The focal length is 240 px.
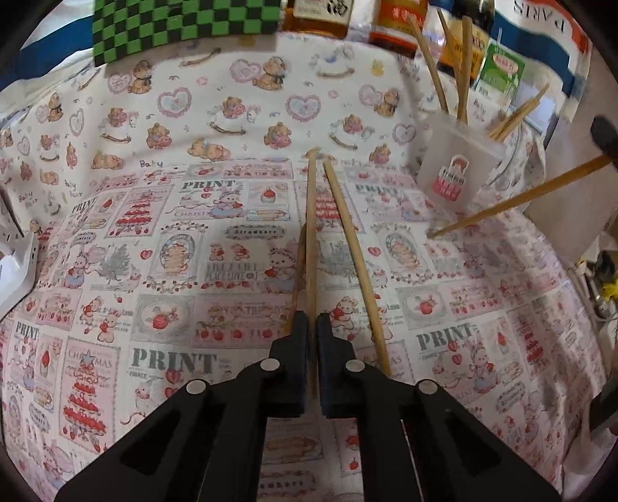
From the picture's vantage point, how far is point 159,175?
8.33 inches

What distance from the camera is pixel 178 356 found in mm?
109

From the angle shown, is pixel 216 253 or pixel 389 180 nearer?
pixel 216 253

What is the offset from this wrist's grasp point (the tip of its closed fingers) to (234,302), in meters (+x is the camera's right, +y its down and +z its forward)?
(-0.044, -0.008, 0.006)

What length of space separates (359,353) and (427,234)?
0.138 m

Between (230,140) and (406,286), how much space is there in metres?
0.222

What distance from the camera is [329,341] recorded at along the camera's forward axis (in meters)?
0.095

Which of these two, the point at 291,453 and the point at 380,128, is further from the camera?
the point at 380,128

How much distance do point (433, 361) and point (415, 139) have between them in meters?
0.263

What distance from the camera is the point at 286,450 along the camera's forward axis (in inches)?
3.42

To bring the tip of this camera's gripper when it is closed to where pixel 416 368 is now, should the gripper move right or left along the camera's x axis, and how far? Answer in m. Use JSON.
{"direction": "right", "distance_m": 0.067}

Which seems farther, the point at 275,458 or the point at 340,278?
the point at 340,278

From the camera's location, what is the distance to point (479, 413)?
0.329ft

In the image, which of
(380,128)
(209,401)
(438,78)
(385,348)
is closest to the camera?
(209,401)

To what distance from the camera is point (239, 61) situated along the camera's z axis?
0.155 meters

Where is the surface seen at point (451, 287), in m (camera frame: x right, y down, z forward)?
(0.116, 0.024, 0.166)

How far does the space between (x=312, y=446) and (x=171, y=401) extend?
74 millimetres

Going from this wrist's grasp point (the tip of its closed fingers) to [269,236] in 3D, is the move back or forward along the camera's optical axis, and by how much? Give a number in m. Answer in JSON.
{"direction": "forward", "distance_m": 0.044}

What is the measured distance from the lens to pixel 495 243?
0.220 metres

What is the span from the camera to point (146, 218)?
0.559ft

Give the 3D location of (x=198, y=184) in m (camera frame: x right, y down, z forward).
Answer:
(-0.107, -0.072, 0.207)

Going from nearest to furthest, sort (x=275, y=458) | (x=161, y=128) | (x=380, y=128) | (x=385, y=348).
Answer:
(x=275, y=458), (x=385, y=348), (x=161, y=128), (x=380, y=128)

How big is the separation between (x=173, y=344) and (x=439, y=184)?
28.6 centimetres

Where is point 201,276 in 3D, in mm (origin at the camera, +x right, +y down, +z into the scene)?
(-69, 12, 144)

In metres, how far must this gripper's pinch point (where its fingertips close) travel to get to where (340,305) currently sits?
0.026

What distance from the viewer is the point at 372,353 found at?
127 millimetres

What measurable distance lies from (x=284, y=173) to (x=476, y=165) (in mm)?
206
